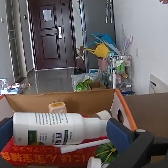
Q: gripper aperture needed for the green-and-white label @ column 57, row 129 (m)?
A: My estimate is 0.031 m.
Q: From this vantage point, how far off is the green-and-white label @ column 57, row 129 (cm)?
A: The depth is 13.3 cm.
